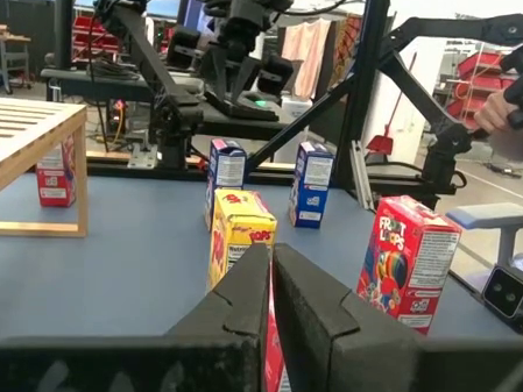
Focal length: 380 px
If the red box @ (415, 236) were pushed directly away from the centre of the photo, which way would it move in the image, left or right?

right

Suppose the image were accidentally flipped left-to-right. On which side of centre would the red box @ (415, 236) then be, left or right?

left

